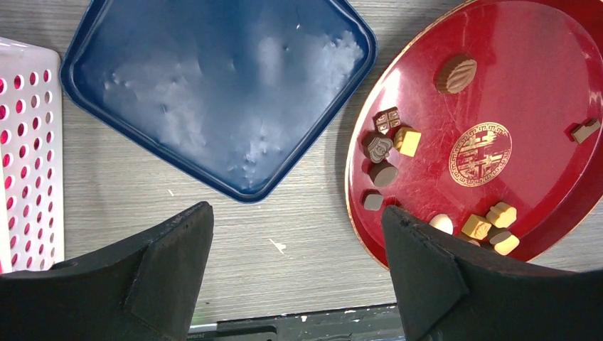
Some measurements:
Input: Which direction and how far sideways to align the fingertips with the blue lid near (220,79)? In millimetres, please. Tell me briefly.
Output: Should be 63 millimeters to the left.
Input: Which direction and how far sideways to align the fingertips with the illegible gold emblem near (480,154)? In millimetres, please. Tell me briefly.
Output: Should be 188 millimeters to the right.
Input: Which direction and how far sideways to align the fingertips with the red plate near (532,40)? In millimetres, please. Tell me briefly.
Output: Should be 213 millimeters to the right.
